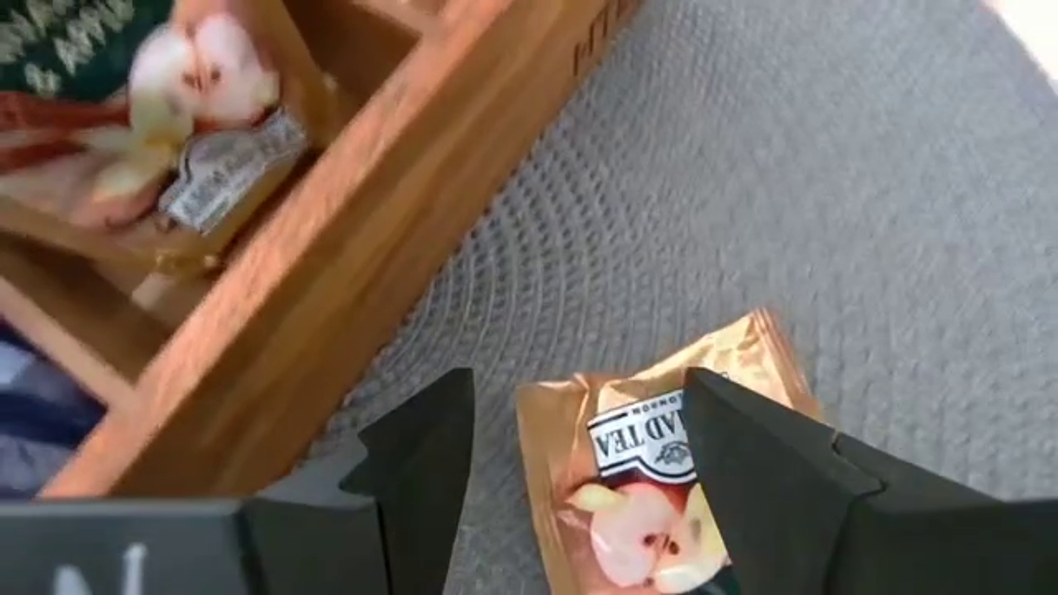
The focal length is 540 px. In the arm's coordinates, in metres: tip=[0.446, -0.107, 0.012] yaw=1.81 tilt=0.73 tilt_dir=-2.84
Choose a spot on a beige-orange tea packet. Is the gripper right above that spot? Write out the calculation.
Beige-orange tea packet: at (653, 481)
Spot straight below the gripper: (582, 404)
Offset right in the picture ~ 0.013 m
Offset up in the picture ~ -0.017 m
Picture right, in the arm's axes = (cos(yaw), sin(yaw)) = (cos(1.81), sin(1.81)) = (-0.237, 0.972)
Picture up, in the arm's axes = (-sin(yaw), cos(yaw)) = (-0.972, -0.237)
Move = offset right * picture right + offset up * picture up = 0.013 * (-0.237, 0.972) + (-0.017) * (-0.972, -0.237) = (0.013, 0.017) m
New position = tip + move = (0.446, -0.107) + (0.013, 0.017) = (0.459, -0.090) m
Distance to move = sqrt(0.013**2 + 0.017**2) = 0.021 m
Lined up (within 0.02 m)? 0.021 >= 0.02, so no
